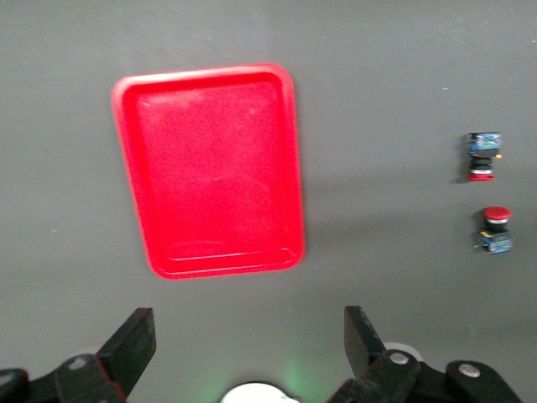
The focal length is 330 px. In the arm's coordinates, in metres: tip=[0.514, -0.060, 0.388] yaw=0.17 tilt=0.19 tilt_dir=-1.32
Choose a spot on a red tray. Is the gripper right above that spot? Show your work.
Red tray: at (207, 136)
Where the gripper would land: (260, 179)
Offset right in the picture ≈ -0.083 m
Offset up in the picture ≈ 0.071 m
Picture right, in the arm's axes = (cos(yaw), sin(yaw)) = (cos(0.17), sin(0.17)) = (0.986, 0.169)
Picture up, in the arm's axes = (-sin(yaw), cos(yaw)) = (-0.169, 0.986)
Move = offset right × picture right + offset up × picture up = -0.083 × (0.986, 0.169) + 0.071 × (-0.169, 0.986) = (-0.094, 0.056) m
New position = tip + move = (0.514, -0.060) + (-0.094, 0.056) = (0.420, -0.004) m
Length of the move = √((-0.094)² + 0.056²) = 0.109 m
Lined up (within 0.02 m)? 0.109 ≥ 0.02, so no
